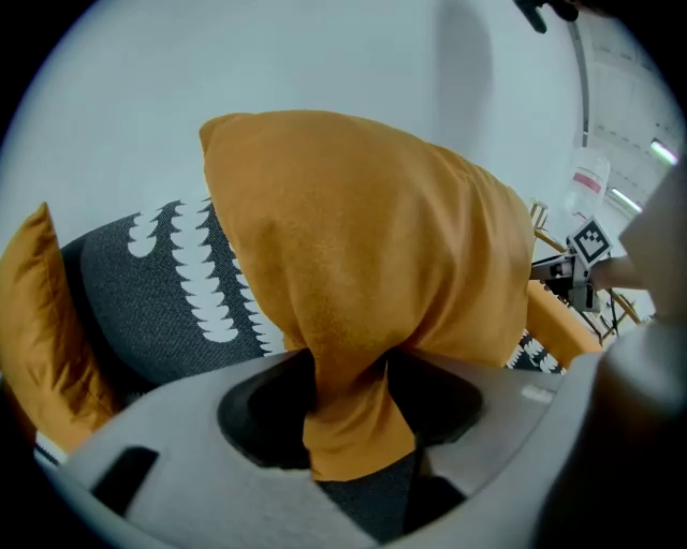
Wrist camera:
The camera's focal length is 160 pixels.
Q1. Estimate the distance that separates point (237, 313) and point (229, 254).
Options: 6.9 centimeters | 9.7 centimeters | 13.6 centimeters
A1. 6.9 centimeters

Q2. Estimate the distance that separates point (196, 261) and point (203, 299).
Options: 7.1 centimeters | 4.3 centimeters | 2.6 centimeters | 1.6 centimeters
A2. 4.3 centimeters

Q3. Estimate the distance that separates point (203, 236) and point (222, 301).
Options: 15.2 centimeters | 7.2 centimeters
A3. 7.2 centimeters

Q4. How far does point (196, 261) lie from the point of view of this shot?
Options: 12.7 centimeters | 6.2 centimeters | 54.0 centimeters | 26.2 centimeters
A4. 12.7 centimeters

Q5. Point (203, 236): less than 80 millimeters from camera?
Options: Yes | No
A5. No

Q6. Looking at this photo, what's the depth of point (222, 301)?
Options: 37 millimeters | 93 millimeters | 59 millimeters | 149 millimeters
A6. 149 millimeters

